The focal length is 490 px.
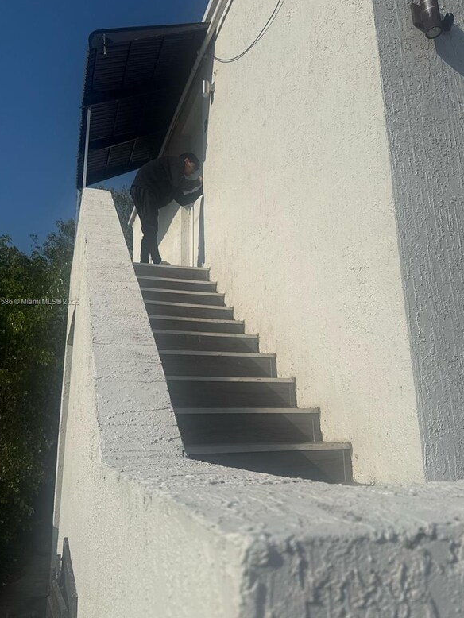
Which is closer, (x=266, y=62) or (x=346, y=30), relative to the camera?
(x=346, y=30)

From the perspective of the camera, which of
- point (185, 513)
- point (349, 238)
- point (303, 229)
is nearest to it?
point (185, 513)

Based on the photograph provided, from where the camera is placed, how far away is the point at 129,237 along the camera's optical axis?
15603 mm

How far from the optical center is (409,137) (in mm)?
2419

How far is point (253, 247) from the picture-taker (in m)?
4.33

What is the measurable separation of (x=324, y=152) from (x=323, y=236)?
1.70 feet

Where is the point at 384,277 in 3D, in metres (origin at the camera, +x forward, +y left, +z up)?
(2.40, -0.74, 0.15)

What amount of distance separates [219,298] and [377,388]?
2.68 meters

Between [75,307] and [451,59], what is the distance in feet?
12.1

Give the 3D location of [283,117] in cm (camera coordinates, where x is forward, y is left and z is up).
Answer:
(369, -39, 144)

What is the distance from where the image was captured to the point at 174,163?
6.00 m

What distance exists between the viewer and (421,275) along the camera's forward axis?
2.28 m

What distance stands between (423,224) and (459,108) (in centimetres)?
72

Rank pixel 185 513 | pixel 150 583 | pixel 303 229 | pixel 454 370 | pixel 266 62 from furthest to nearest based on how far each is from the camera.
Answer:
pixel 266 62
pixel 303 229
pixel 454 370
pixel 150 583
pixel 185 513

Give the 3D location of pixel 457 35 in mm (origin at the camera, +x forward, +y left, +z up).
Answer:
(2603, -1197, 1455)

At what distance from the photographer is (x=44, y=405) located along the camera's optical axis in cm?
681

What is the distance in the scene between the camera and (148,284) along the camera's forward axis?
4.58m

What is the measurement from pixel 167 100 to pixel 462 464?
23.2 ft

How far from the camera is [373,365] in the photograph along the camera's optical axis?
2514mm

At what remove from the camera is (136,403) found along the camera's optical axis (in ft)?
5.82

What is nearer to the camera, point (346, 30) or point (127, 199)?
point (346, 30)

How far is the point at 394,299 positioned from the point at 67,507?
2.18 metres
